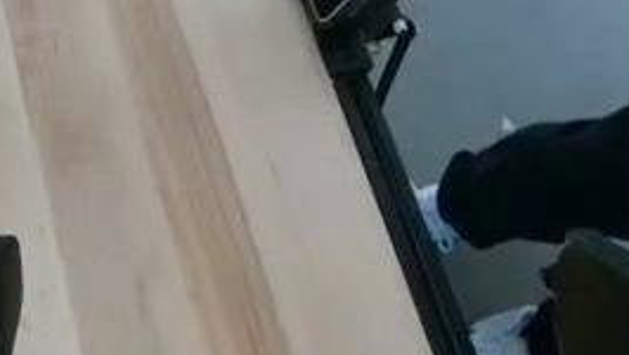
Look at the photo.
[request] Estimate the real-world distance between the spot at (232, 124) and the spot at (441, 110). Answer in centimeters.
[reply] 119.6 centimeters
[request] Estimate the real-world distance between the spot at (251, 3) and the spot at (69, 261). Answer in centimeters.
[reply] 15.2 centimeters
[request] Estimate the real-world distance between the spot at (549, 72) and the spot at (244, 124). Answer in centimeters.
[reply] 144.0 centimeters
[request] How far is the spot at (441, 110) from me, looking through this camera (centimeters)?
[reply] 148.8 centimeters
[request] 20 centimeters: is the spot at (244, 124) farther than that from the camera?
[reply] yes
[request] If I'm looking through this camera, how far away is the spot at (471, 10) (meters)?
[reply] 1.634 meters
